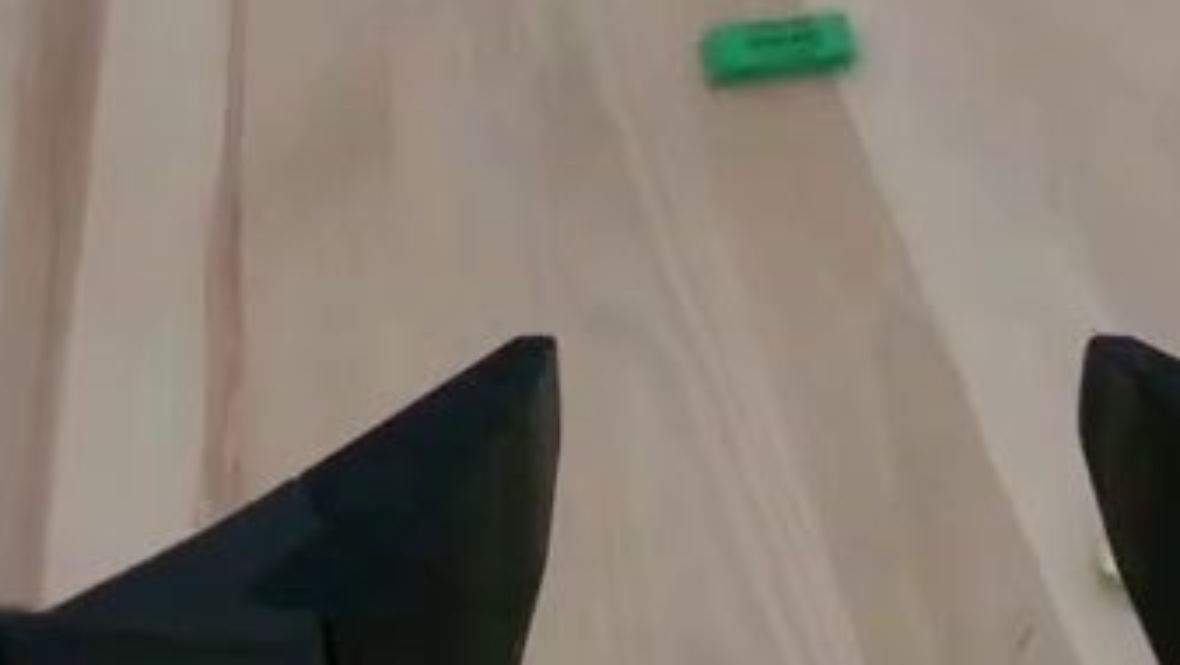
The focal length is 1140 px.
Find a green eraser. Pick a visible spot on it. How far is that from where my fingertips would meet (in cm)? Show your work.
Where the fingertips would meet: at (818, 376), depth ≈ 10.9 cm
Green eraser: at (793, 43), depth ≈ 36.7 cm
Forward = object depth − fingertip depth = 36.7 − 10.9 = 25.8 cm
Right of the fingertips ≈ 1.7 cm
Down from the fingertips ≈ -6.4 cm
Total distance = √(forward² + right² + down²) = √(25.8² + 1.7² + (-6.4)²) = 26.6 cm
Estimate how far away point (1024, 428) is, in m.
0.292
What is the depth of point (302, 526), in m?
0.068
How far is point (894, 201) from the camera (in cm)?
33.6
